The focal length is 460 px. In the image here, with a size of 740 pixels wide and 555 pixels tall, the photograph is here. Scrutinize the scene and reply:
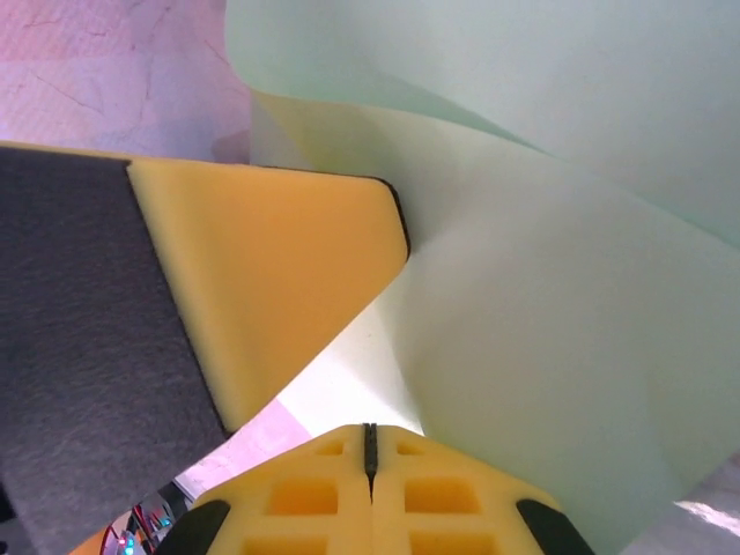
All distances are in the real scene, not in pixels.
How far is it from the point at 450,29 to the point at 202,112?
6.9cm

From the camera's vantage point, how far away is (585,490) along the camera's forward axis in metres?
0.077

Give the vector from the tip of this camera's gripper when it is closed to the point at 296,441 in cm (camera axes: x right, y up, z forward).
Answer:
(-2.3, -1.7, 5.2)

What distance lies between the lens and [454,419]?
91mm

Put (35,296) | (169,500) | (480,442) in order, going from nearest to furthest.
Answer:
(35,296) → (480,442) → (169,500)

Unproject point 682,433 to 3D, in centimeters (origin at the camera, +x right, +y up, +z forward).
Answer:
(4.4, -2.1, 6.2)

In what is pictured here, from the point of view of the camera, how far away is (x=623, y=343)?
6.3 cm

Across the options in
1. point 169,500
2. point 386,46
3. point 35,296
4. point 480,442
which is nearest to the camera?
point 35,296

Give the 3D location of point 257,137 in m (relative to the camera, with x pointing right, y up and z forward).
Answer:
(-0.023, 0.031, 0.098)

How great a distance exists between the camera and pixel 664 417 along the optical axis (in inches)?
2.48

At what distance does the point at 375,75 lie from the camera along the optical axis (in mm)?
72

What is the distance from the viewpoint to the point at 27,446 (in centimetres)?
5.0

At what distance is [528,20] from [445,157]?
21 millimetres

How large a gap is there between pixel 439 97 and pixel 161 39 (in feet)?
0.257

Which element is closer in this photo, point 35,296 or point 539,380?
point 35,296

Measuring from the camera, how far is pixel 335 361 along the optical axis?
0.112 meters

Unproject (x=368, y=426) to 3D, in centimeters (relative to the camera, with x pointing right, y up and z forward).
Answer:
(0.1, -2.9, 8.9)

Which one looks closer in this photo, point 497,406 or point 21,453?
point 21,453

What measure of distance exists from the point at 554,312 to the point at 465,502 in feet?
0.104

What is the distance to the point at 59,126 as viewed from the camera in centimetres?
17.5

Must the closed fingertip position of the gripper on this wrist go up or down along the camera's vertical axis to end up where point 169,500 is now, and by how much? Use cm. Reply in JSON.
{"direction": "down", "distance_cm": 11.1}

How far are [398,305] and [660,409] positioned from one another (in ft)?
0.150

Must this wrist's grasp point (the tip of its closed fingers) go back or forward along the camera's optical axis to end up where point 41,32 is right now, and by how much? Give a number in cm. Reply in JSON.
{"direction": "forward", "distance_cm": 6.0}

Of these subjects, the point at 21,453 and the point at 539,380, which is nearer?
the point at 21,453

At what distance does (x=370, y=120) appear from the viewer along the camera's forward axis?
7.6 centimetres

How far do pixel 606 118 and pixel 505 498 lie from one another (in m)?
0.051

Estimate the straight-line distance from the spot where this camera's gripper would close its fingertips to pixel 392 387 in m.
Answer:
0.015
